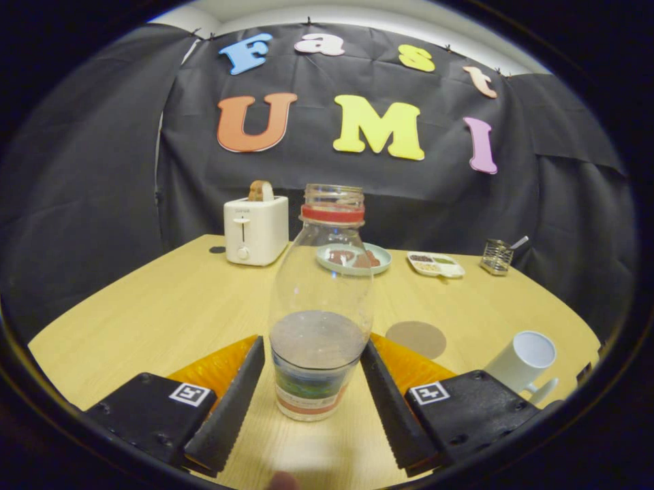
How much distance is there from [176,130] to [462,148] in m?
1.162

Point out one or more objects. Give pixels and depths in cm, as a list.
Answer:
- wooden table (155, 313): 25.7 cm

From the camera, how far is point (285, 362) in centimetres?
10.8

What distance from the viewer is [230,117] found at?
67.2 cm

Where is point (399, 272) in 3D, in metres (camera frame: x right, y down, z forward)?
(0.158, 0.067, 0.465)

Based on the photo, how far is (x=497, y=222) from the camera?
0.809 m

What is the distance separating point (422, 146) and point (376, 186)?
0.927 feet

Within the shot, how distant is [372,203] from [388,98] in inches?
20.83

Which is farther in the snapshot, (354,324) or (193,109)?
(193,109)

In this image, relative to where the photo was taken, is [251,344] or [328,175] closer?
[251,344]

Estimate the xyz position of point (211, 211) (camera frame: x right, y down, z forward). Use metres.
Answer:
(-0.428, -0.146, 0.748)

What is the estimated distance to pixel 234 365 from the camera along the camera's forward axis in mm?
95

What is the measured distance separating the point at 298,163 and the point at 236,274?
50.3 cm

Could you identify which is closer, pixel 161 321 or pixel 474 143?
pixel 161 321

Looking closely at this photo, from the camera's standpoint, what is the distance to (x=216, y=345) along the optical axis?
0.743ft

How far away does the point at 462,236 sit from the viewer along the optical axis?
2.684 ft

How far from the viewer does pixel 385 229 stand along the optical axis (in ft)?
2.589

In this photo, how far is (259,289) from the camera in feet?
1.247
